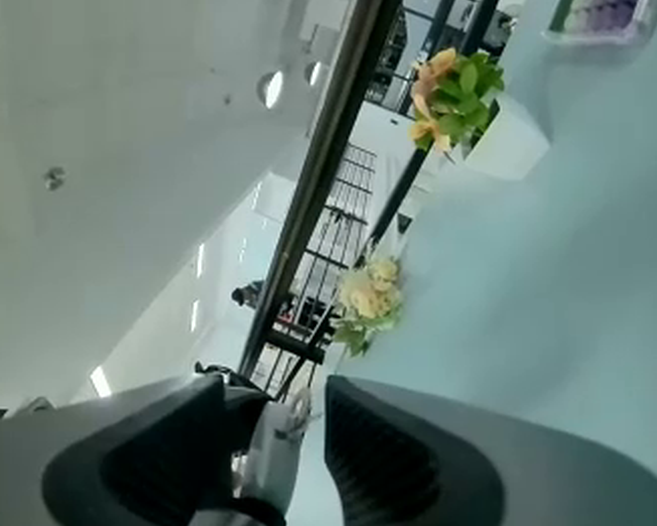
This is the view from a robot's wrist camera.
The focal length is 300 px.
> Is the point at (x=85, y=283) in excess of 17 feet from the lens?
no
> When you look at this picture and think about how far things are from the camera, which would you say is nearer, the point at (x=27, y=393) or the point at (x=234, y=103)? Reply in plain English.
From the camera's viewpoint, the closer of the point at (x=27, y=393) and the point at (x=234, y=103) is the point at (x=27, y=393).
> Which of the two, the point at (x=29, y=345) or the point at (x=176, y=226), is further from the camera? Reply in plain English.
Of the point at (x=29, y=345) and the point at (x=176, y=226), the one farther from the camera is the point at (x=176, y=226).
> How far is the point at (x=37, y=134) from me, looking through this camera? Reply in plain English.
The estimated depth of the point at (x=37, y=134) from the camera is 5.7 feet.
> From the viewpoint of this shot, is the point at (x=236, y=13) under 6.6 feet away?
no
